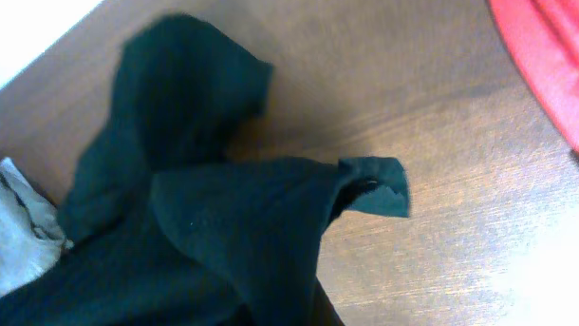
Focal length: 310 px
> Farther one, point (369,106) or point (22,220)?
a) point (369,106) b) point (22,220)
b
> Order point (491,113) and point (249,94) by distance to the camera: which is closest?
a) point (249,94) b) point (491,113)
b
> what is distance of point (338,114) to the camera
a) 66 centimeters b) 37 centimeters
b
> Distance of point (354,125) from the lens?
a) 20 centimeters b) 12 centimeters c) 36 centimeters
c
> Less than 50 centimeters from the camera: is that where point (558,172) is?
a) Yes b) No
a
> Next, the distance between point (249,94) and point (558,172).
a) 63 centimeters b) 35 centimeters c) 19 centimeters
b
